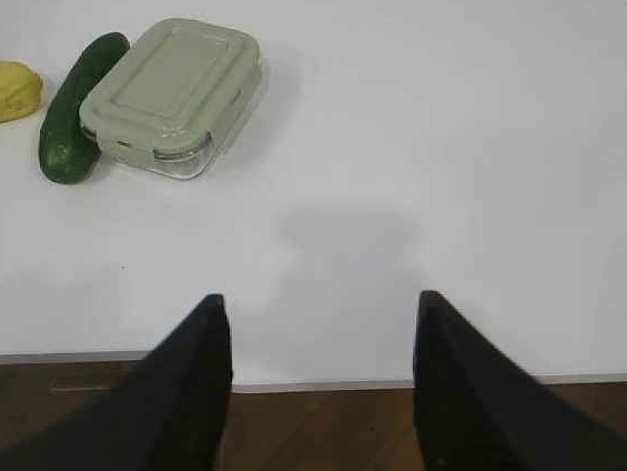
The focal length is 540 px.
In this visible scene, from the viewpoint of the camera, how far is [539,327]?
36.1 cm

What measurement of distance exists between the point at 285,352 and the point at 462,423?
0.892 ft

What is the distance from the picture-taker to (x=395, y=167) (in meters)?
0.440

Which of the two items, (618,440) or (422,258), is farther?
(422,258)

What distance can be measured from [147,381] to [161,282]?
0.310m

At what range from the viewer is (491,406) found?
0.251 ft

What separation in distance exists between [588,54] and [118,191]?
45.0 cm

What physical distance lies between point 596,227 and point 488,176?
3.42 inches

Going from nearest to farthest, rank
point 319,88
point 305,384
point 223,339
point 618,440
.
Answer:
point 618,440 → point 223,339 → point 305,384 → point 319,88

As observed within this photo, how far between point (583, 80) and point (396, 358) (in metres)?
0.331

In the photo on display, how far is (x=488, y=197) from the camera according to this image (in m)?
0.422

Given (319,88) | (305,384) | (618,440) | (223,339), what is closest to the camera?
(618,440)

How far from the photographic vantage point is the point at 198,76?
41.6cm

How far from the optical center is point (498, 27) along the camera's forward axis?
54.4cm

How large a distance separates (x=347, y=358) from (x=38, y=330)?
20.2 centimetres

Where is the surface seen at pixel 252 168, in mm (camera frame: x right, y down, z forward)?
(-49, -55, 441)

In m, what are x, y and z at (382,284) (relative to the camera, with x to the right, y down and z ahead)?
(0.048, 0.034, 0.380)

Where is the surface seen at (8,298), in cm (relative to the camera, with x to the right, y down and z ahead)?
(-20.6, 4.2, 37.8)

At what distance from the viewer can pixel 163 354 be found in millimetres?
92

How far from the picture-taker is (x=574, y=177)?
0.433 m

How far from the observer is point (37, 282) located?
0.384 meters
